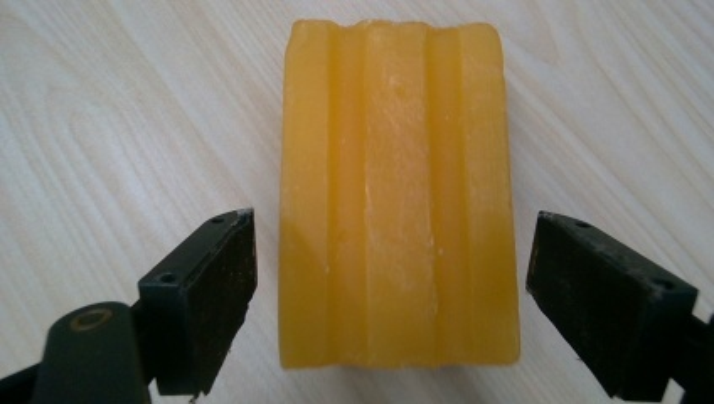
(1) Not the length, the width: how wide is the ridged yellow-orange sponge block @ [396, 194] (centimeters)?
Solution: 7.0 centimeters
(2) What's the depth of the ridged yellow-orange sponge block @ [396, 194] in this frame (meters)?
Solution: 0.111 meters
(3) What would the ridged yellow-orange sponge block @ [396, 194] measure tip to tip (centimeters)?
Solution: 10.7 centimeters
